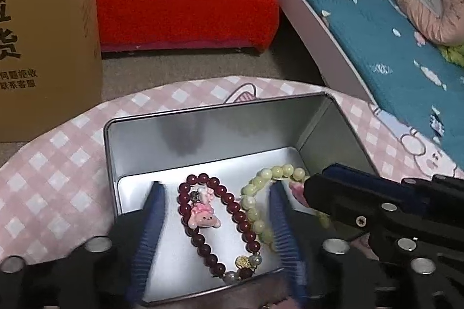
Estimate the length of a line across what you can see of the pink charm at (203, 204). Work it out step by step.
True size ≈ 2.5 cm
Edge pixels: (203, 189), (204, 227)
Size in pixels = √((204 - 203)² + (227 - 189)²) = 38 px
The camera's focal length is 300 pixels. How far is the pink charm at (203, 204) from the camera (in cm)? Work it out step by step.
Distance = focal length × true size / size in pixels = 300 × 2.5 / 38 = 19.7 cm
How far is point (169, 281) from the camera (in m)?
0.162
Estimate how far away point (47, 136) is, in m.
0.208
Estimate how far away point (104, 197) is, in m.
0.189
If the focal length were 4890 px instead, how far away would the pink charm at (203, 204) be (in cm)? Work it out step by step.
Distance = focal length × true size / size in pixels = 4890 × 2.5 / 38 = 321.7 cm
